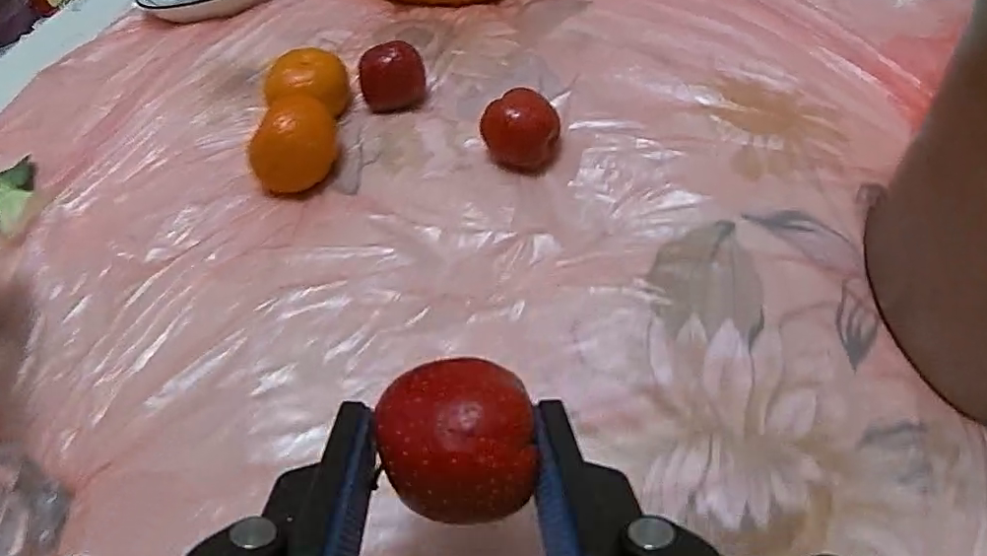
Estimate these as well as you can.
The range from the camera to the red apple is 0.100 meters.
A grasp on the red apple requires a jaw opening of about 0.028 meters.
